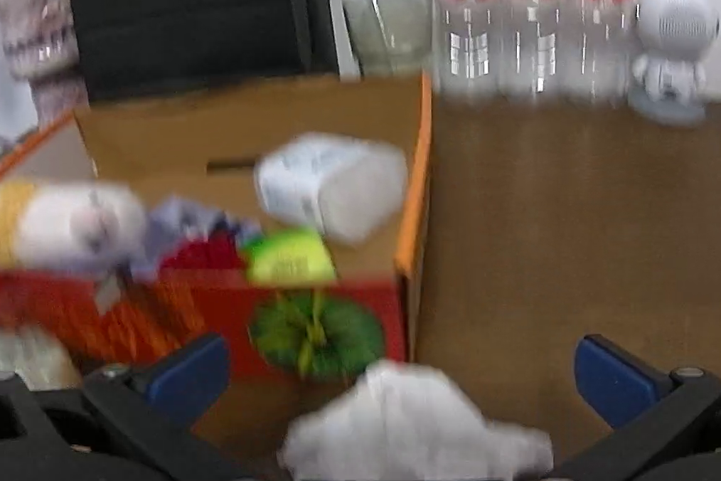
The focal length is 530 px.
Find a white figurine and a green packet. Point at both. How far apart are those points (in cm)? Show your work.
White figurine: at (676, 49), depth ≈ 42.6 cm
Green packet: at (289, 255), depth ≈ 28.4 cm
Difference in the image plane ≈ 36.0 cm
Depth difference = 42.6 - 28.4 = 14.2 cm
Straight-line distance = sqrt(difference in the image plane^2 + depth difference^2) = sqrt(36.0^2 + 14.2^2) = 38.7 cm
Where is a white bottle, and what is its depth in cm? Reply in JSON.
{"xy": [331, 184], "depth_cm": 30.7}
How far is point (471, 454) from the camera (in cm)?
17.1
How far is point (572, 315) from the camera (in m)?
0.261
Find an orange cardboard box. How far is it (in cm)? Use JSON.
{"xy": [413, 198], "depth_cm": 23.0}
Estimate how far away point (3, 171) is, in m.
0.323
